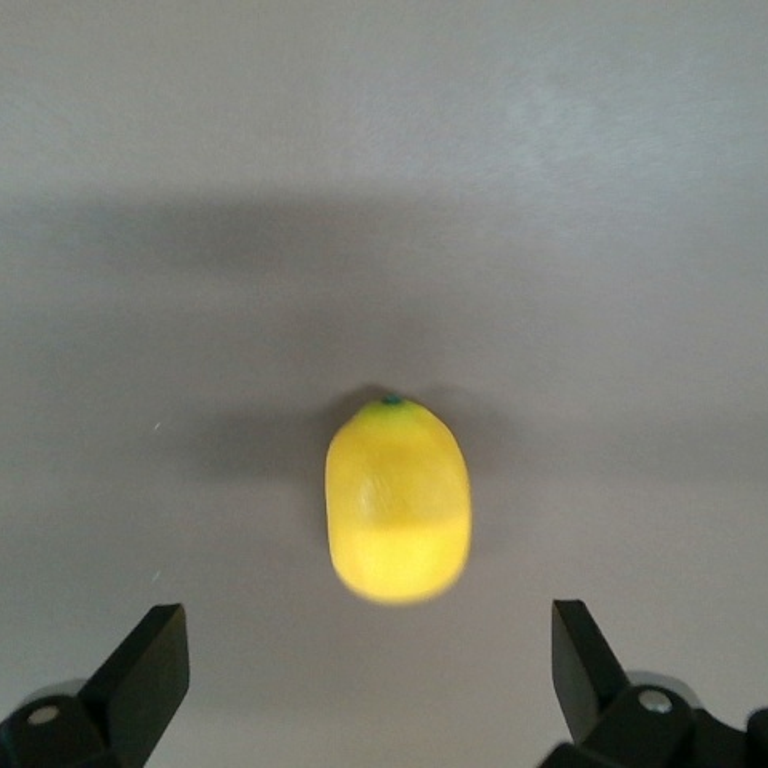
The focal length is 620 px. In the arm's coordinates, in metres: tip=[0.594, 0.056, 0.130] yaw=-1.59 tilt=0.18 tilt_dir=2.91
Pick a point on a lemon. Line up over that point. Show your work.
Lemon: at (397, 487)
Going straight down, the gripper lands at: (386, 490)
Error right in the image ≈ 0.004 m
Error up in the image ≈ 0.001 m
Image right, in the arm's axes = (cos(yaw), sin(yaw)) = (cos(-1.59), sin(-1.59)) = (-0.019, -1.000)
Image up, in the arm's axes = (-sin(yaw), cos(yaw)) = (1.000, -0.019)
Move = error right × image right + error up × image up = 0.004 × (-0.019, -1.000) + 0.001 × (1.000, -0.019) = (0.001, -0.004) m
Goal = tip + move = (0.594, 0.056) + (0.001, -0.004) = (0.595, 0.052) m
Distance to move = √(0.001² + (-0.004)²) = 0.004 m
Lined up before moving (within 0.02 m)? 0.004 < 0.02, so yes
